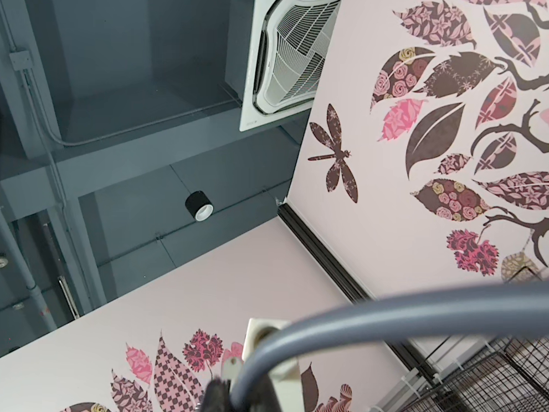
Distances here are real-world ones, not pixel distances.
- Straight-line distance, the spot at pixel (10,28) to the spot at pixel (473,267)?
- approx 232.1cm
- I wonder if the spot at pixel (488,143) is further away from the camera than the spot at pixel (390,228).
- Nope.
- When you look at this picture and think about how far things are from the camera, which would you say is nearer, the spot at pixel (473,267) or the spot at pixel (10,28)?
- The spot at pixel (473,267), by the look of it.
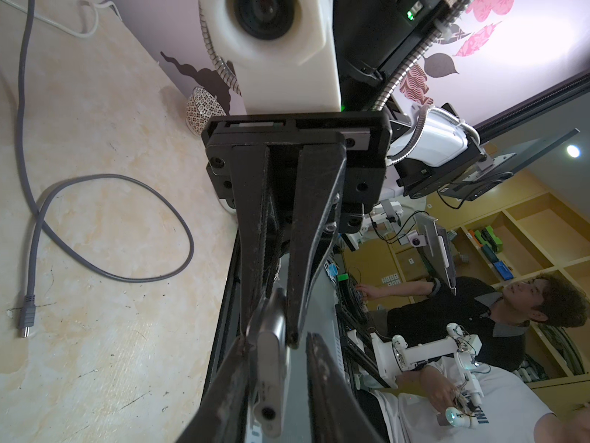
- Straight-line distance, the spot at pixel (309,222) to the spot at pixel (558,95)?
- approx 93.0cm
- I wonder if the spot at pixel (110,117) is further away from the camera than the spot at pixel (11,393).
- Yep.
- When you look at this picture and think about how far things are from the camera, which would you say is nearer, the spot at pixel (51,127) or the spot at pixel (508,406)?
- The spot at pixel (51,127), by the look of it.
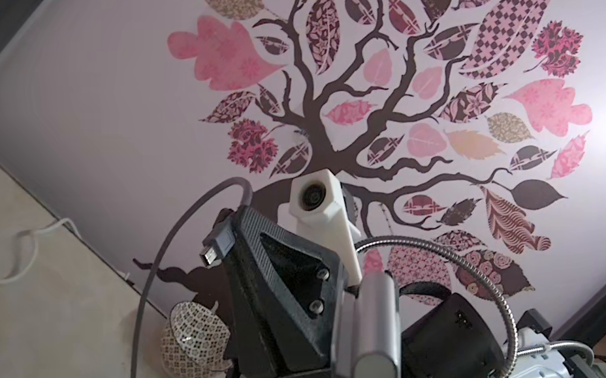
- Straight-line distance, the spot at pixel (91,309) to the spot at pixel (94,156)?
- approx 25.3cm
- I wonder if the spot at pixel (61,143) is further away from the camera than the spot at pixel (91,309).
- Yep.
